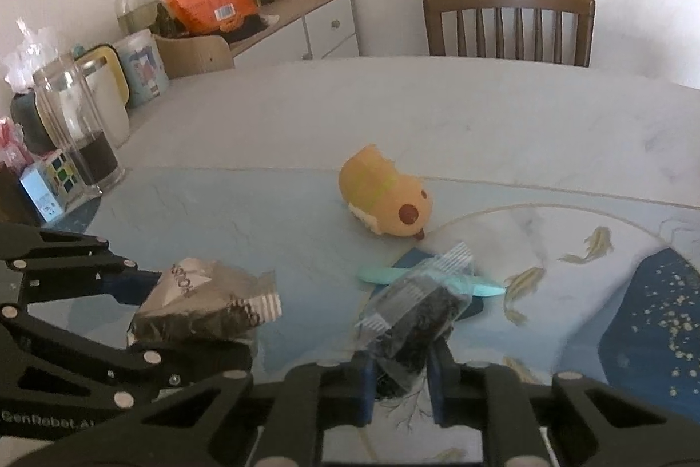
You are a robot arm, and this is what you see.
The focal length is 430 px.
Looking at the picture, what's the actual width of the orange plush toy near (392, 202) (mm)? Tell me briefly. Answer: I'd put it at 43 millimeters.
